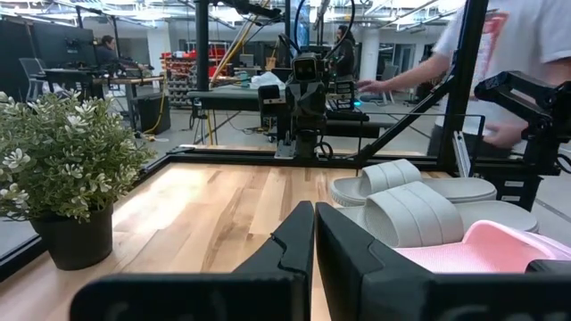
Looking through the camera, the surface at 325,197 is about 48 centimeters away.
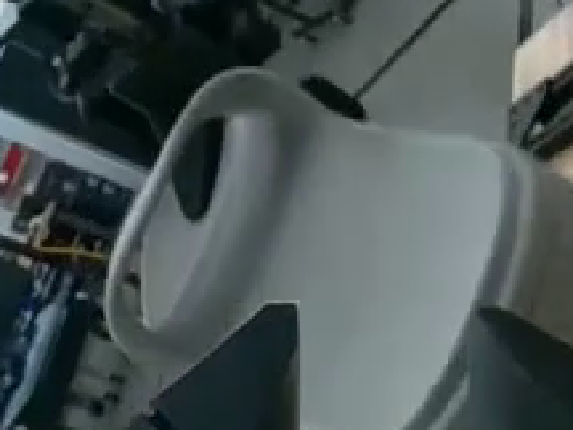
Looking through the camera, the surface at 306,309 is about 24 centimeters away.
